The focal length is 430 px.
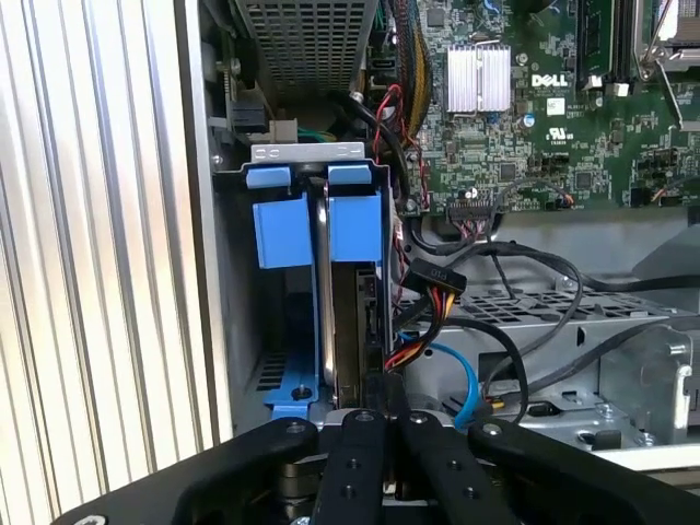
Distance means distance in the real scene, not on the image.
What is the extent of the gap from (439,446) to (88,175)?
0.329 metres

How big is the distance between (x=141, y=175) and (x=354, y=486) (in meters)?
0.309

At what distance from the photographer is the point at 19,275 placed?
1.077 ft

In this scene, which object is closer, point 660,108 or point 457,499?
point 457,499

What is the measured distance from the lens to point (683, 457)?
7.26 inches

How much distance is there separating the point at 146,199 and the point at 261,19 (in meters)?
0.204

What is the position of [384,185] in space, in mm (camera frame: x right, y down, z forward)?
(14, -33, 176)

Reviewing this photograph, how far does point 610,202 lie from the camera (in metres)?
0.324

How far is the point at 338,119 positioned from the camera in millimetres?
294

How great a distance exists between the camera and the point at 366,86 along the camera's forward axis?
0.976 ft

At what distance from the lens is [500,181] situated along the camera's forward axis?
315 millimetres

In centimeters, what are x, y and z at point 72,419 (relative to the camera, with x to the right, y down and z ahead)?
(-22.6, 12.3, 34.7)

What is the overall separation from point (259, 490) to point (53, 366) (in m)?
0.324

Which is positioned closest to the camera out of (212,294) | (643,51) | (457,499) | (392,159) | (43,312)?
(457,499)

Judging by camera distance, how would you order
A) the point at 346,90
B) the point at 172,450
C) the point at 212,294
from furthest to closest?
the point at 172,450
the point at 346,90
the point at 212,294

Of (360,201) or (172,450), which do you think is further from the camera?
(172,450)

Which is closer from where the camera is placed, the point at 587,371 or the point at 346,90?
the point at 587,371

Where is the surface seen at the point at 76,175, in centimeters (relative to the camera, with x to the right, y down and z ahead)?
(-20.6, -6.9, 32.1)

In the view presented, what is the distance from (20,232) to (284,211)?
0.891 feet

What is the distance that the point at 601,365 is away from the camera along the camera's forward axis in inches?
9.77

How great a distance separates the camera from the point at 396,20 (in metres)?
0.234

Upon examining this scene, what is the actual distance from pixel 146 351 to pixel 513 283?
0.297 meters

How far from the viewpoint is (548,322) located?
0.818 feet
